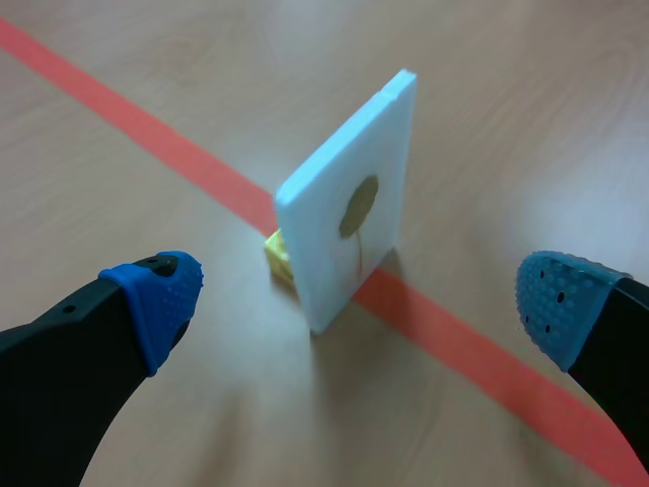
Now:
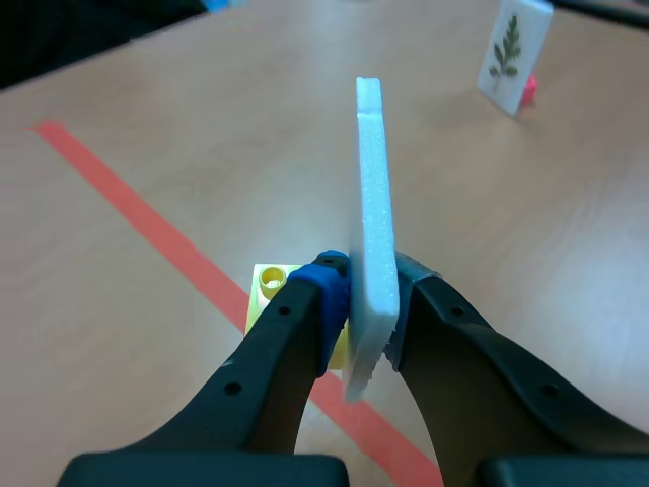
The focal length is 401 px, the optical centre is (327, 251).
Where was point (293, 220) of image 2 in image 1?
[283, 97]
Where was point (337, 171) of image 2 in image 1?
[330, 43]
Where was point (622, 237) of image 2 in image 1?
out of view
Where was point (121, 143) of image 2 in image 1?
[51, 22]
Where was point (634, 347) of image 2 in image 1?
out of view
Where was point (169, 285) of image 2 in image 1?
[132, 177]
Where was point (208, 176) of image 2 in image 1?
[170, 54]
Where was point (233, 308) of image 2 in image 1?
[218, 198]
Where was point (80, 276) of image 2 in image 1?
[12, 174]
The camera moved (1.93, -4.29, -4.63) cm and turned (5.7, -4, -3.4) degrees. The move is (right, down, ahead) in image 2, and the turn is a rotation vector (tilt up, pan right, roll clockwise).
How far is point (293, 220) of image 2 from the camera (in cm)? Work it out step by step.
Match in image 1: (283, 97)
Lens distortion: small
With the camera's turn undone = (283, 97) rotated by (-5.7, 4, 3.4) degrees = (320, 140)
Disparity in y = 140 − 220 = -80 px
Pixels from centre = 140 − 251 = -111 px
Depth = (focal length × move down − pixels from centre × move ahead) ÷ disparity = (401 × (-4.29) − (-111) × (-4.63)) ÷ (-80) = (-1720.29 − 513.93) ÷ (-80) = -2234.22 ÷ (-80) = 27.9 cm
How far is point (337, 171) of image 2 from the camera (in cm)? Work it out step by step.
Match in image 1: (330, 43)
Lens distortion: small
With the camera's turn undone = (330, 43) rotated by (-5.7, 4, 3.4) degrees = (368, 92)
Disparity in y = 92 − 171 = -79 px
Pixels from centre = 92 − 251 = -159 px
Depth = (focal length × move down − pixels from centre × move ahead) ÷ disparity = (401 × (-4.29) − (-159) × (-4.63)) ÷ (-79) = (-1720.29 − 736.17) ÷ (-79) = -2456.46 ÷ (-79) = 31.1 cm
